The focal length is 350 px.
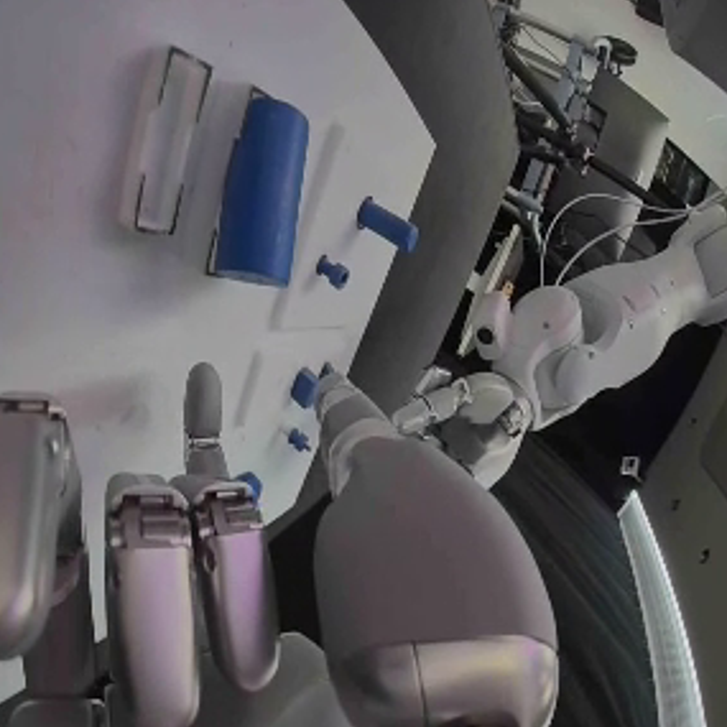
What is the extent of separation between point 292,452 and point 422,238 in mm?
243

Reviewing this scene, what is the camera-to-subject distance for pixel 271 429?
0.278 meters

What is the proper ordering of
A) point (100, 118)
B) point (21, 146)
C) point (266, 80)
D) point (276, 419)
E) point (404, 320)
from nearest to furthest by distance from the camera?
point (21, 146), point (100, 118), point (266, 80), point (276, 419), point (404, 320)

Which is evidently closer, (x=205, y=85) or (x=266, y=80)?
(x=205, y=85)

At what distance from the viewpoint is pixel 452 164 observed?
0.385m

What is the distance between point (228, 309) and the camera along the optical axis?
7.14 inches

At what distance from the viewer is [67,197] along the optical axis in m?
0.087

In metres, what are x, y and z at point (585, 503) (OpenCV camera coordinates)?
(1.664, 0.726, 2.216)

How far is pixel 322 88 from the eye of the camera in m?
0.171

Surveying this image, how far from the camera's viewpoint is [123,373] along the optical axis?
0.440 feet

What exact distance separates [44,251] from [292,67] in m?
0.130

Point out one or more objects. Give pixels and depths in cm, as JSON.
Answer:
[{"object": "cylinder", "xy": [266, 187], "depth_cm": 12.6}]

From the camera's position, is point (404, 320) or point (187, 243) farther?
point (404, 320)

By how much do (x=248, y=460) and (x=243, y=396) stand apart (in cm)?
6.5

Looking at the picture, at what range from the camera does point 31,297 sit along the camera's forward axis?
0.085 m

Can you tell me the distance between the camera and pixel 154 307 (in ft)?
0.454

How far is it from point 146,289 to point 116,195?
39 millimetres

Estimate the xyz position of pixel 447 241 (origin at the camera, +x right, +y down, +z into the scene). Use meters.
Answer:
(0.121, -0.139, 0.484)
